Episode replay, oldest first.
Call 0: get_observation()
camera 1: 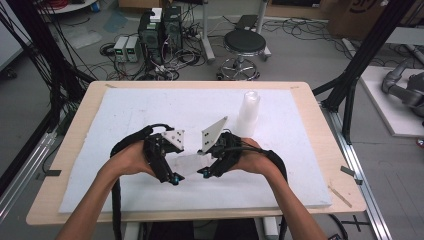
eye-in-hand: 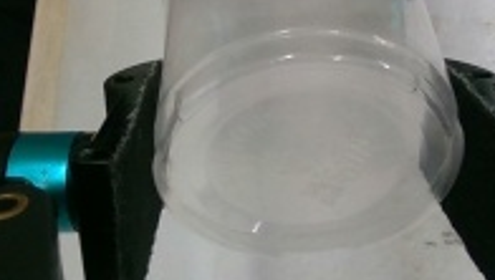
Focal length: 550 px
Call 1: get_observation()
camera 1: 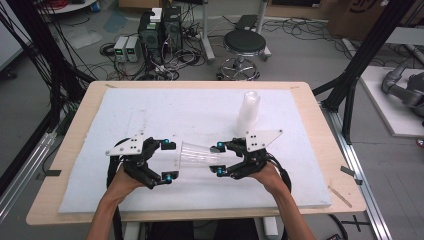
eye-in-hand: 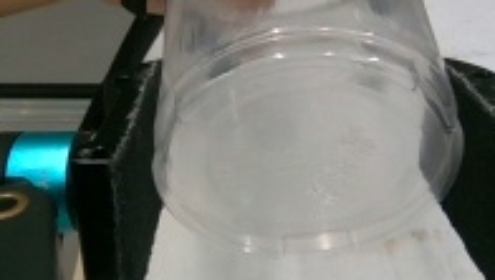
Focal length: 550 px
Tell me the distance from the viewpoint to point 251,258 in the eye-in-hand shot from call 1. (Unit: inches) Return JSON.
{"result_in": 10.8}
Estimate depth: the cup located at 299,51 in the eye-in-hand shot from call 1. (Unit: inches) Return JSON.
{"result_in": 3.2}
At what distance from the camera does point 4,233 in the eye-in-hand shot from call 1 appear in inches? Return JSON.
{"result_in": 2.6}
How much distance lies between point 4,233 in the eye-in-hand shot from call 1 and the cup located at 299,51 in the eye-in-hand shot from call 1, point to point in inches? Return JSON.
{"result_in": 1.8}
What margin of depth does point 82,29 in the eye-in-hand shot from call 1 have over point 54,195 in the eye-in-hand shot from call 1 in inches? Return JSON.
{"result_in": 61.9}
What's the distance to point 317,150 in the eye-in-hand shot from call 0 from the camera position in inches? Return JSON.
{"result_in": 3.6}
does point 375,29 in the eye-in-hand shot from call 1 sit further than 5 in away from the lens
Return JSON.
{"result": false}
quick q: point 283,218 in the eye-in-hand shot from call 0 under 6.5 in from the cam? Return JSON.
{"result": true}
